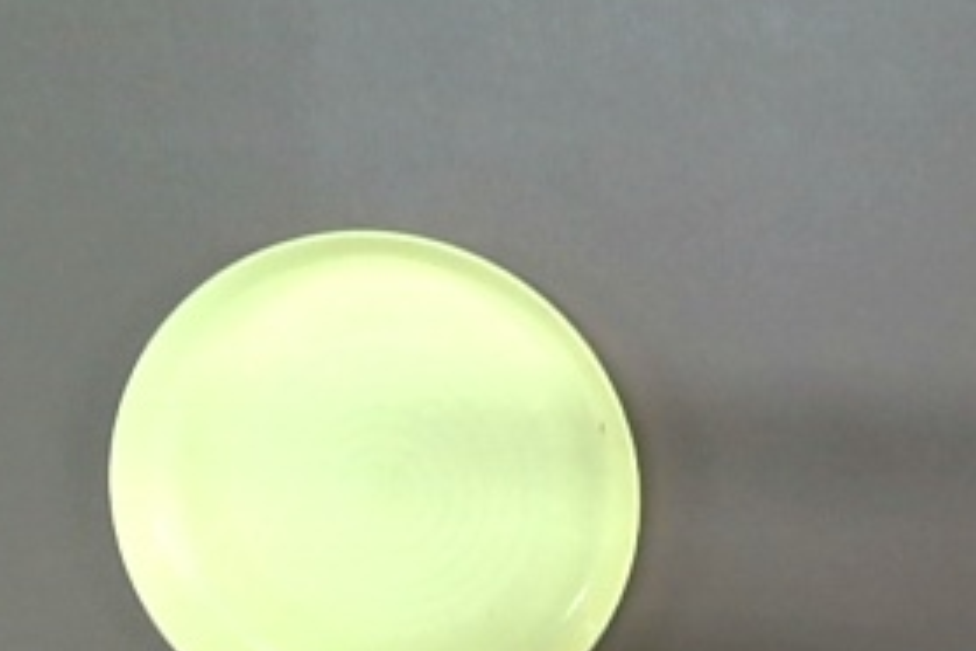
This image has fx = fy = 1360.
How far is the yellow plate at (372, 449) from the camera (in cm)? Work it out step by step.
Real span ≈ 18.6 cm
Opposite edges: (110, 490), (638, 490)
Span in the image = 638 - 110 = 528 px
Depth = focal length × real span / span in the image = 1360 × 18.6 / 528 = 47.9 cm
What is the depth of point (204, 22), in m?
0.454
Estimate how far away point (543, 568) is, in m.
0.492
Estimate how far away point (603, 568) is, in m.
0.487
